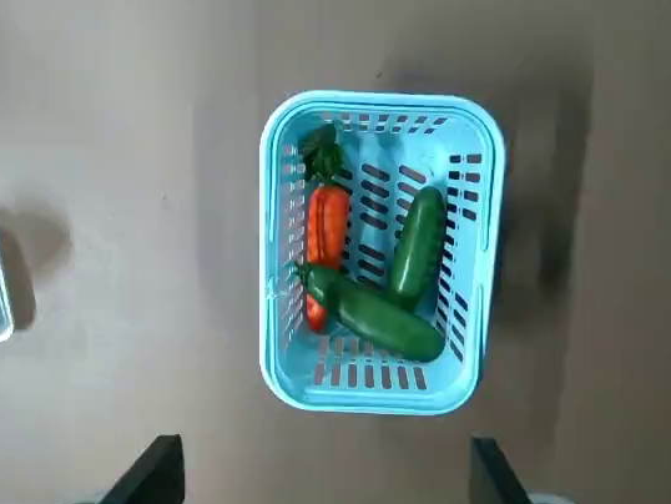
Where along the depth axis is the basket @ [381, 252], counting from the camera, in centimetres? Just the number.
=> 56
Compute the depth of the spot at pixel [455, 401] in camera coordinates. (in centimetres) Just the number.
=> 42
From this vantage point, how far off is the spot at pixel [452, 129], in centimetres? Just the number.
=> 44
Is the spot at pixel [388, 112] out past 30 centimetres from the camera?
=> Yes
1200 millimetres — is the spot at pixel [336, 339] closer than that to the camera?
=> Yes
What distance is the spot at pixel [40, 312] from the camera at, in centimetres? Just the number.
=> 59
